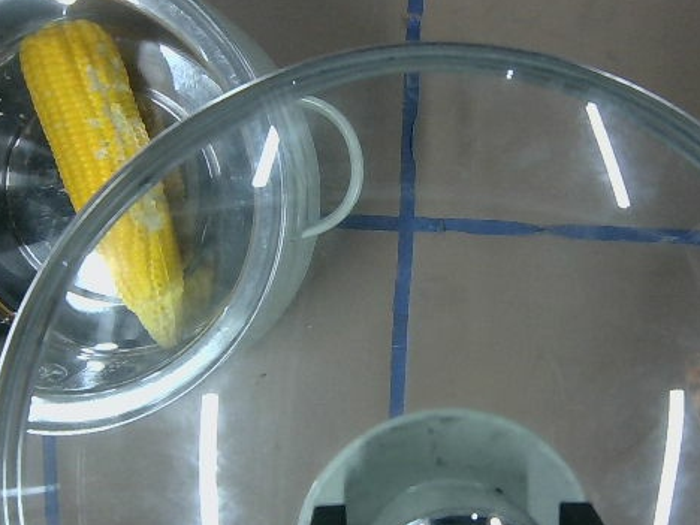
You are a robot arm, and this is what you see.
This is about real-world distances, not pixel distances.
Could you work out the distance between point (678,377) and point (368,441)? 376 millimeters
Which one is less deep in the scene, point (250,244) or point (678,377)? point (250,244)
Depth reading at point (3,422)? 197 millimeters
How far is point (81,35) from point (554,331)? 336 millimeters
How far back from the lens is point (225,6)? 457 millimeters
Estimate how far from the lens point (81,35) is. 378 millimeters
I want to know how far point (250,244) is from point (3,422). 169 millimeters
